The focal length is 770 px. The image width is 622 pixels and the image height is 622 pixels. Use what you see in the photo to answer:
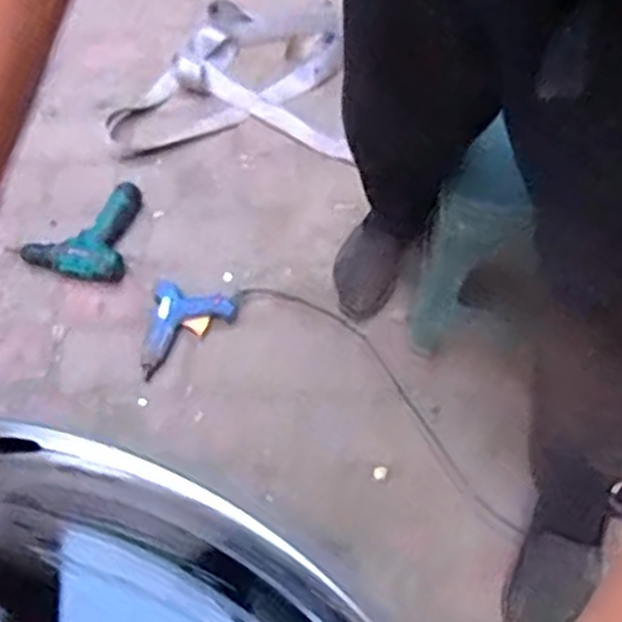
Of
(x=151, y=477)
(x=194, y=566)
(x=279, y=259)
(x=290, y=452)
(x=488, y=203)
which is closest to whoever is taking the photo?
(x=194, y=566)

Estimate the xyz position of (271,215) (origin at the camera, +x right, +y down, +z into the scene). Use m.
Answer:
(-0.072, -0.173, 1.397)

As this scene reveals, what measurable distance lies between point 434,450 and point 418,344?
17.9cm

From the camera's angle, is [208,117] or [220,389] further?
[208,117]

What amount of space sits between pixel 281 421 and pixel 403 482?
21.0 centimetres

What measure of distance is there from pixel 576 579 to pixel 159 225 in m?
0.89

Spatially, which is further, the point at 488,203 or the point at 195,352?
the point at 195,352

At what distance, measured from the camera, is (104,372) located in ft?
4.11

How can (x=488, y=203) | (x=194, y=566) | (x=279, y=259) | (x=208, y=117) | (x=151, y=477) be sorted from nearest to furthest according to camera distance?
1. (x=194, y=566)
2. (x=151, y=477)
3. (x=488, y=203)
4. (x=279, y=259)
5. (x=208, y=117)

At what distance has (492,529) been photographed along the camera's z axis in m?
1.10

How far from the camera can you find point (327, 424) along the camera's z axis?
1.21 metres

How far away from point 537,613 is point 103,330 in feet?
2.60

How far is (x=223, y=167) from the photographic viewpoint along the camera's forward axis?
4.745ft

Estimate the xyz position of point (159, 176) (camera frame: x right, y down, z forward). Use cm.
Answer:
(-28.8, -25.2, 144.9)

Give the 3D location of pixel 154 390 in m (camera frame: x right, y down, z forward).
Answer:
(-0.252, 0.128, 1.224)

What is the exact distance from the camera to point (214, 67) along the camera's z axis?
5.127ft

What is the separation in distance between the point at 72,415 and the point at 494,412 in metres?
0.67

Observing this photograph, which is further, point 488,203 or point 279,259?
point 279,259

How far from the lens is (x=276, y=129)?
4.858 feet

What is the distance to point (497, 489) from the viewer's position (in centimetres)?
112.7

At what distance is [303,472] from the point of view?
46.05 inches

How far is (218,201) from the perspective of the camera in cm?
141.0

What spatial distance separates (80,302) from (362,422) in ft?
1.72
